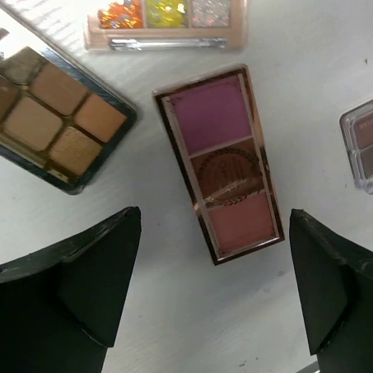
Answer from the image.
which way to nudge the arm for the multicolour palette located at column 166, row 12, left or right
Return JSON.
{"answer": "left"}
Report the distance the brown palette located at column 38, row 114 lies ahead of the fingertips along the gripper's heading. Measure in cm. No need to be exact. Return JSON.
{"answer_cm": 3}
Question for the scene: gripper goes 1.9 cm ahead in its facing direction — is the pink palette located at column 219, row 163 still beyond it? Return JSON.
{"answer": true}
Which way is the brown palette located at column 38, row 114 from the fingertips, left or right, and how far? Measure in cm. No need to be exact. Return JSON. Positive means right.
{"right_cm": -8}
